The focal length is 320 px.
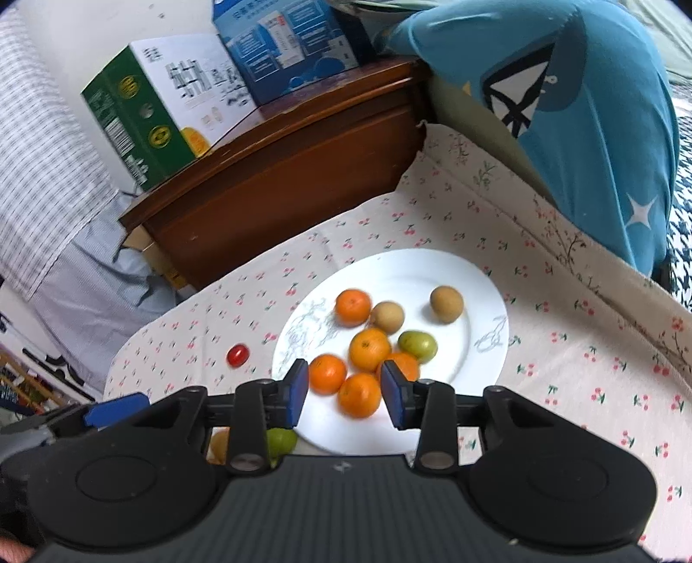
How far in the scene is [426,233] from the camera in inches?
13.89

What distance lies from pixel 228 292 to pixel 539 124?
0.41m

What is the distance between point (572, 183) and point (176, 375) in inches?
17.39

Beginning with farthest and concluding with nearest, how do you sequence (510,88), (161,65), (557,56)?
(161,65), (510,88), (557,56)

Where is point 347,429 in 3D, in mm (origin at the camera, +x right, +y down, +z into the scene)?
(4, 101, 220)

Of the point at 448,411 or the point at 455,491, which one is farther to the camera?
the point at 448,411

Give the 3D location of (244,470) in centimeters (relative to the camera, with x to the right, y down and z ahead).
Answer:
(-1.9, 3.5, 5.4)

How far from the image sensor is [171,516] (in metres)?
0.04

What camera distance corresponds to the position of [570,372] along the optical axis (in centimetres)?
18.0

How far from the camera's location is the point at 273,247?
19.28 inches

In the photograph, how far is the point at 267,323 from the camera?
1.161 ft

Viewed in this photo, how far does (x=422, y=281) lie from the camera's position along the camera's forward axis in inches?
11.70

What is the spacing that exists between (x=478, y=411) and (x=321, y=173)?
0.39m

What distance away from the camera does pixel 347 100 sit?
13.45 inches

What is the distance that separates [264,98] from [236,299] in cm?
43.9

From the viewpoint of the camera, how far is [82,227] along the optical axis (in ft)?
1.70

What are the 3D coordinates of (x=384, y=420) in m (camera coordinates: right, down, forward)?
(0.030, 0.093, 0.216)

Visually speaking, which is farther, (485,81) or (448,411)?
(485,81)

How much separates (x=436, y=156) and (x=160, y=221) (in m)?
0.41

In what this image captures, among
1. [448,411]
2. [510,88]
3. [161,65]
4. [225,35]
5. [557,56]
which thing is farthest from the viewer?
[225,35]

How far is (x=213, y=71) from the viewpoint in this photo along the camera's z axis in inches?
17.24

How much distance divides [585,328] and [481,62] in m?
0.22

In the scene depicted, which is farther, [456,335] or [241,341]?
[241,341]
